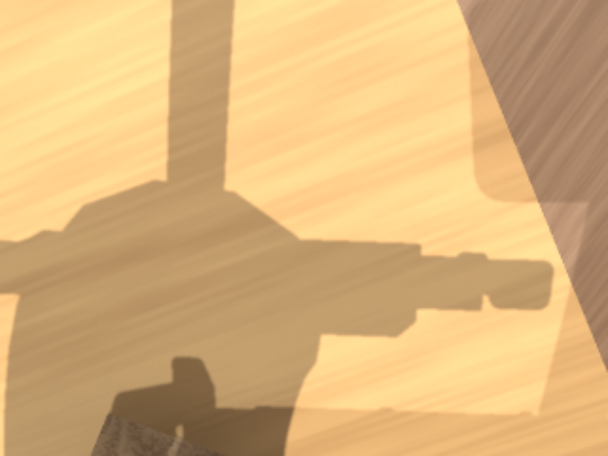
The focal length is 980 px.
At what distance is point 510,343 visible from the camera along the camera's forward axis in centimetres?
29.2

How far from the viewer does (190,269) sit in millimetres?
288

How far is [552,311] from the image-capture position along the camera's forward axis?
0.28 m

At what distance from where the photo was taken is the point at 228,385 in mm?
306

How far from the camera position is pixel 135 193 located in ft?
0.91

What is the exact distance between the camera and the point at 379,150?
266 mm

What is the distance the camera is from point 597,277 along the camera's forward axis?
0.917ft

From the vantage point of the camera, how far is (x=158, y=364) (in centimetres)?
30.4
